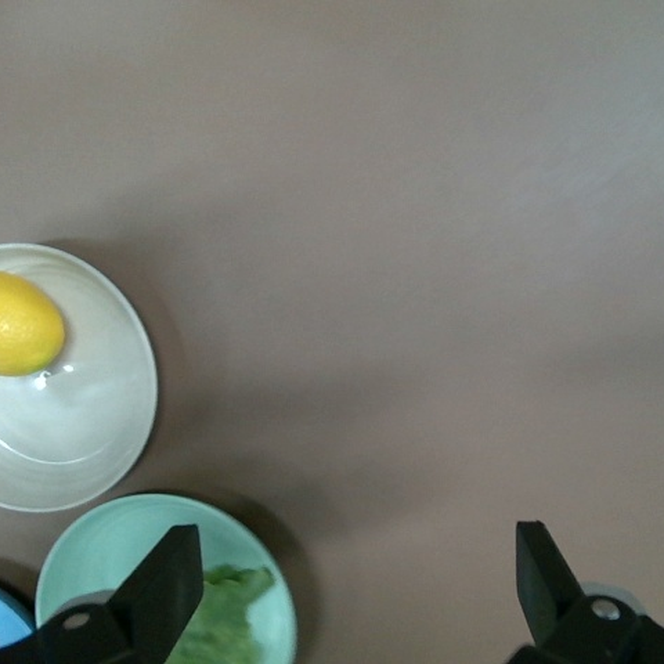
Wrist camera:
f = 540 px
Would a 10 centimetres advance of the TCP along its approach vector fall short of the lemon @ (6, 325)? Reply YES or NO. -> YES
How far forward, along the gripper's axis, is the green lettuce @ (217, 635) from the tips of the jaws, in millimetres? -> 208 millimetres
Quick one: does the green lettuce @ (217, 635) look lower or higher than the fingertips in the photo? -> Lower
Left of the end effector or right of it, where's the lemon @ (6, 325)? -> Left
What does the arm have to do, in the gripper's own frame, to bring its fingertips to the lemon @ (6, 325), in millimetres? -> Left 237 millimetres, up 44 millimetres and forward 186 millimetres
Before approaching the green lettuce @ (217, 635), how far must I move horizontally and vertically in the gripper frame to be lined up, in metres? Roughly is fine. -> Left 0.12 metres and down 0.19 metres
